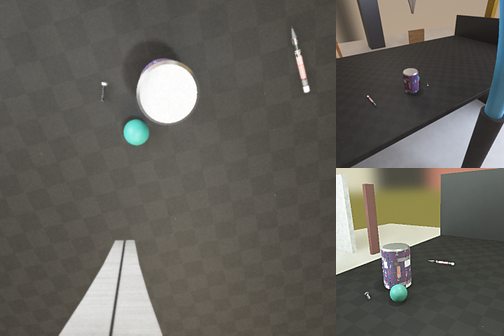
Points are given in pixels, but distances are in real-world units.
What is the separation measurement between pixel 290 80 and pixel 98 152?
0.323 metres

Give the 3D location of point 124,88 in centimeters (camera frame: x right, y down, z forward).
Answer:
(-6.7, -12.2, 41.1)

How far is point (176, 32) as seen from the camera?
0.386m

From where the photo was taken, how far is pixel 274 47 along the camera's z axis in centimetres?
40.5

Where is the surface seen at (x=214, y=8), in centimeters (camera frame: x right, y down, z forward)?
(6.3, -22.1, 37.8)

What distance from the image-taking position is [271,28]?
39.4cm

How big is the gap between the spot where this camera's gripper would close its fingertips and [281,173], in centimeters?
44.3

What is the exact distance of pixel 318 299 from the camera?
0.618 m

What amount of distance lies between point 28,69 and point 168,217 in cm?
34.0

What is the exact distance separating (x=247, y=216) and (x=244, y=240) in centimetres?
5.5

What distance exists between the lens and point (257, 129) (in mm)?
452

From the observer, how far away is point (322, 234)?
547mm

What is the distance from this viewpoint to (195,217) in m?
0.512

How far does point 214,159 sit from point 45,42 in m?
0.317

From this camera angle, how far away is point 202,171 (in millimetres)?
476

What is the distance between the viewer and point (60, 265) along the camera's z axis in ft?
1.764

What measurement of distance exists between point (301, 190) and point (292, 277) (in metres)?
0.210

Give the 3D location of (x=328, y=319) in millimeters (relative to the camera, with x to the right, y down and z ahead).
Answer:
(370, 351, 647)

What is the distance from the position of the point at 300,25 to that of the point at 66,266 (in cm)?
58.4
